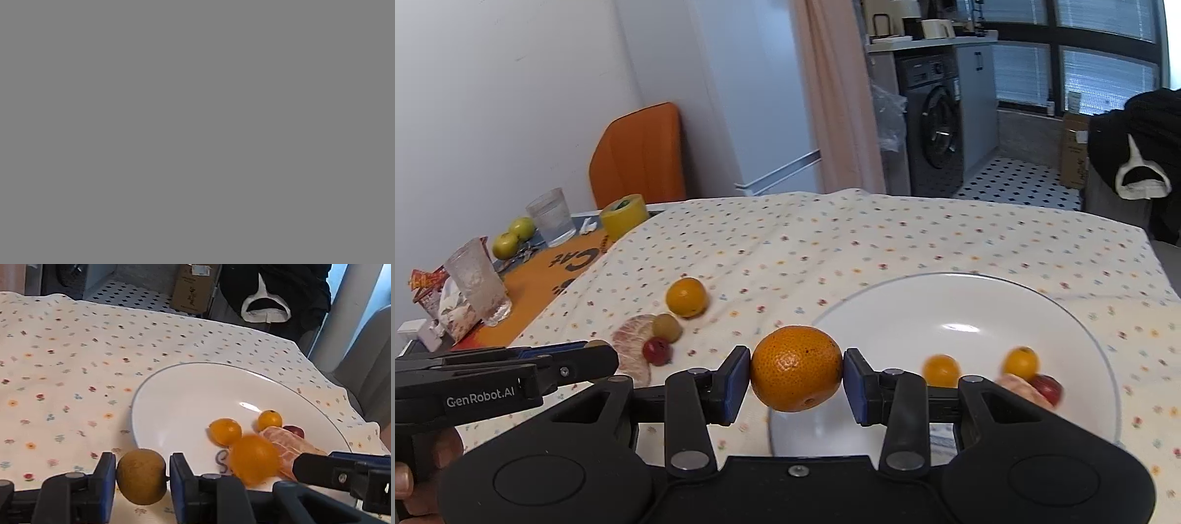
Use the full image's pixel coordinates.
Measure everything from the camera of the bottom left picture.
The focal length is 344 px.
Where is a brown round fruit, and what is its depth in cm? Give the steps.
Pixel: (141, 476)
Opposite edges: (141, 448), (141, 505)
Size in the image = 505 - 448 = 57 px
Actual size: about 2.4 cm
Depth = focal length * actual size / size in the image = 344 * 2.4 / 57 = 14.5 cm
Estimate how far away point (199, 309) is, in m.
2.488
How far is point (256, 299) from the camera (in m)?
1.146
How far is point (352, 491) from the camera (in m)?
0.138
